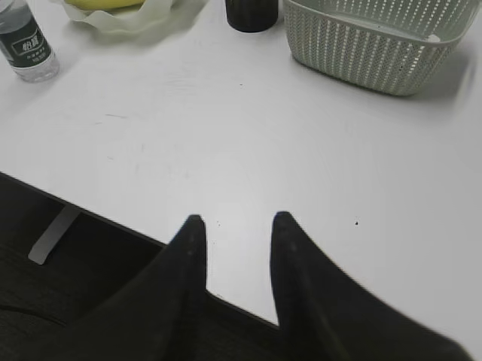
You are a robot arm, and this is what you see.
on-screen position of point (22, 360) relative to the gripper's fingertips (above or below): below
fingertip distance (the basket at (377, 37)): 33 cm
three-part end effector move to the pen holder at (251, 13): right: 3 cm, up: 5 cm and forward: 44 cm
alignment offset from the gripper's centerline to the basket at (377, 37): right: 15 cm and up: 4 cm
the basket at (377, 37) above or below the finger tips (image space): above
